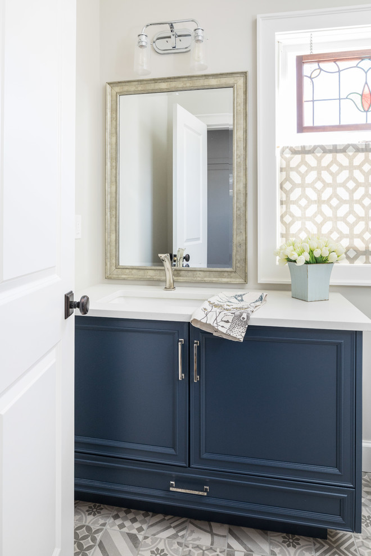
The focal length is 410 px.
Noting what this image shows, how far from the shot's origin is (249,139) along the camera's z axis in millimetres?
1976

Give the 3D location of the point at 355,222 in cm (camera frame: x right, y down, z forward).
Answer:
(81, -27, 193)

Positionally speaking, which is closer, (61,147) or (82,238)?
(61,147)

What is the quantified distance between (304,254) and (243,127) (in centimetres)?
73

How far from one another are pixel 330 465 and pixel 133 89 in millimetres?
1914

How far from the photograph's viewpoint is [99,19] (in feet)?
6.93

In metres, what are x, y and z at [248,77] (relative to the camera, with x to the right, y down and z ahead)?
(0.31, -0.97, 1.96)

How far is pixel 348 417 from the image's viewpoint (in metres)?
1.39

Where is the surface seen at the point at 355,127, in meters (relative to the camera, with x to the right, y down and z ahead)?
(0.81, -0.72, 1.93)

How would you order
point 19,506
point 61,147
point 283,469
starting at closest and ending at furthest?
point 19,506 < point 61,147 < point 283,469

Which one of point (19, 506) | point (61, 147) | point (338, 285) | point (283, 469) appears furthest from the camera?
point (338, 285)

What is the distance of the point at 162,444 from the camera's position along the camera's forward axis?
153cm

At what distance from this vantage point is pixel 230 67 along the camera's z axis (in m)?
1.98

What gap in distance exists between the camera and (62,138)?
105 centimetres

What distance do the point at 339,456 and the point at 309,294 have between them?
2.04 ft

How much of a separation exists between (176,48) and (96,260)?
1.14 m

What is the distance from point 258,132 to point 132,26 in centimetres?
87

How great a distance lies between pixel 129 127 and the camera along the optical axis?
2102 mm

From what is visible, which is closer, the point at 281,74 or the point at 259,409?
the point at 259,409

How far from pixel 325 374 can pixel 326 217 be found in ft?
2.83

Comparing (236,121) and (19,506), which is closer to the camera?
(19,506)

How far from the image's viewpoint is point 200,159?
2000 millimetres

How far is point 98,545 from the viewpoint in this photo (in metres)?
1.46
